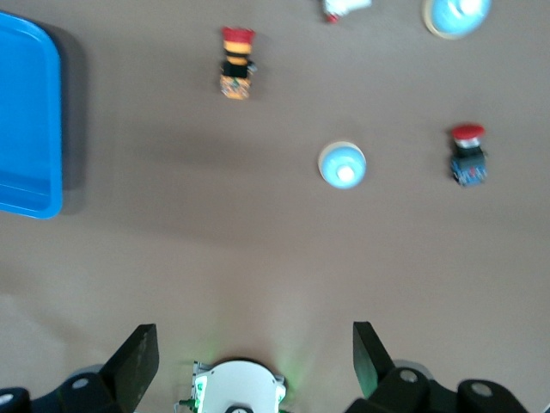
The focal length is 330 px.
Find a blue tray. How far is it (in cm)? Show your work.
Position in the image: (31, 188)
Opposite edges: (30, 23), (30, 216)
Apparent size = 216 - 23 = 193 px
Actual size: about 26.0 cm
Distance from the camera = focal length * actual size / apparent size = 330 * 26.0 / 193 = 44.5 cm
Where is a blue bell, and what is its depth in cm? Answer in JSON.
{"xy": [451, 19], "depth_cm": 36.1}
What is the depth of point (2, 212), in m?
0.516
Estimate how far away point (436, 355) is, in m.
0.646
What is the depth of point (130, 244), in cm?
53.9
